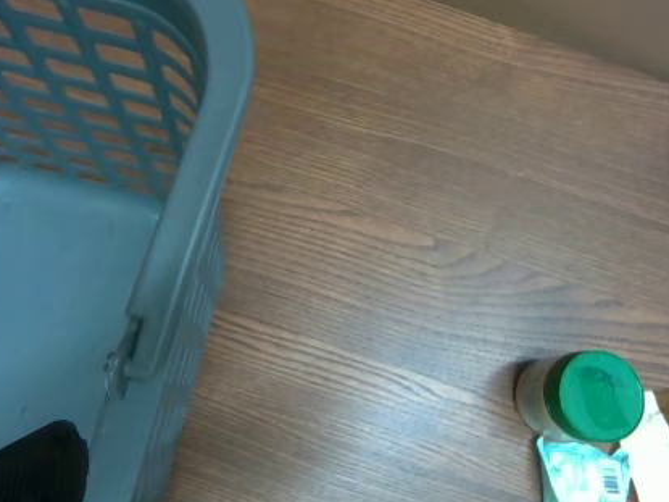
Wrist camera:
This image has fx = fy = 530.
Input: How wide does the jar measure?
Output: 0.06 m.
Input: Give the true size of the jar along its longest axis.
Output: 0.10 m.
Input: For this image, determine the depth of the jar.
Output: 0.38 m.
